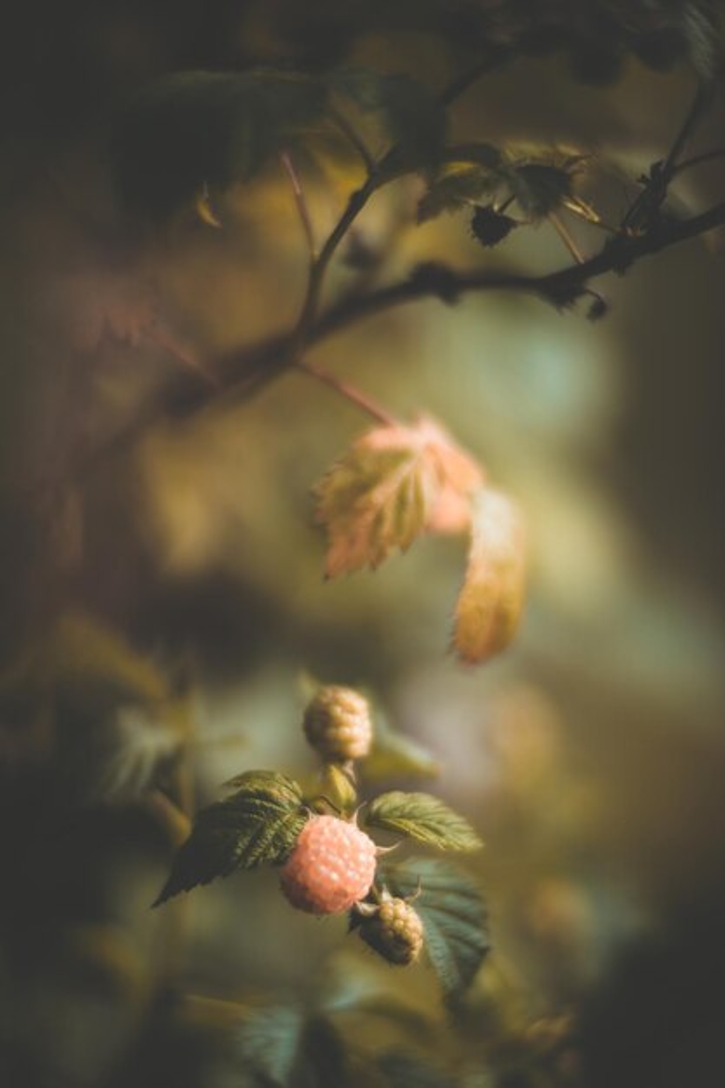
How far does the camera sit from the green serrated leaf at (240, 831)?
24.1 centimetres
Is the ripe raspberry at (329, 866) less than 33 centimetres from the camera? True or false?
true
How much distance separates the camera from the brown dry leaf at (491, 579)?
29.6 centimetres
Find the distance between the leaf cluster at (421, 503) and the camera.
29.5 centimetres
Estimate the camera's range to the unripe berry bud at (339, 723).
27.1 centimetres
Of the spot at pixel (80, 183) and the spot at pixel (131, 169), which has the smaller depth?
the spot at pixel (131, 169)
